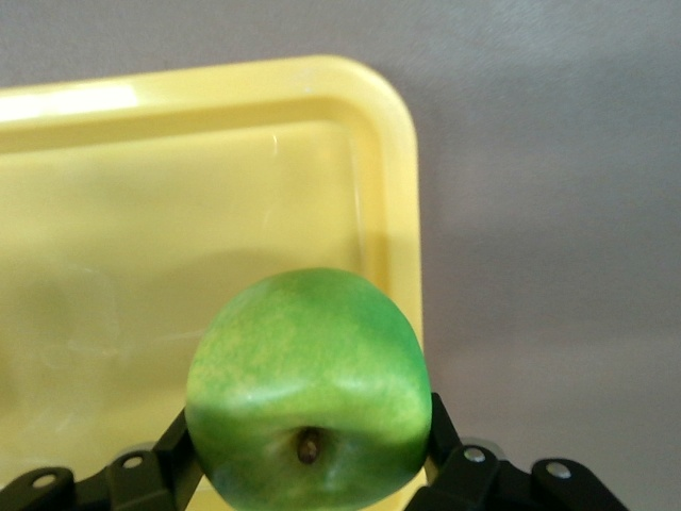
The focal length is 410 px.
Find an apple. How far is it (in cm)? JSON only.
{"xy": [309, 409], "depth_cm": 10.8}
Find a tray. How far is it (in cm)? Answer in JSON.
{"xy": [160, 191], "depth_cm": 19.0}
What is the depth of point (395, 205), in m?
0.169
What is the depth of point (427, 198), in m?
0.199
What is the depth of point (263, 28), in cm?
17.1
